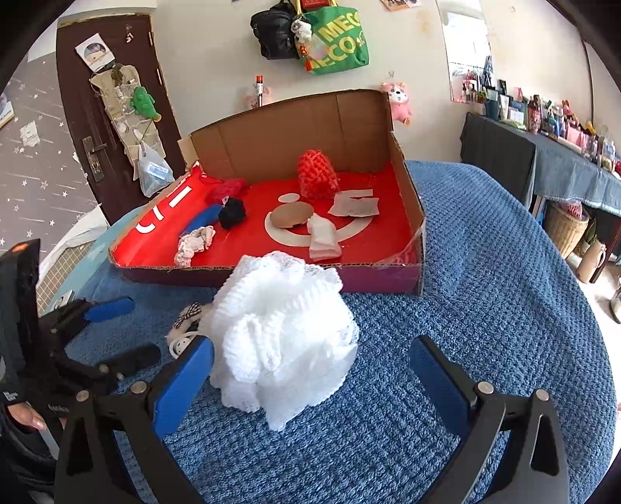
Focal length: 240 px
Distance (the spot at pixel [180, 143], the spot at pixel [316, 253]) (m) = 0.352
the spot at pixel [300, 162] distance to camera (m) = 0.309
d(the spot at pixel [236, 345], the spot at pixel [247, 213]) (m) = 0.253
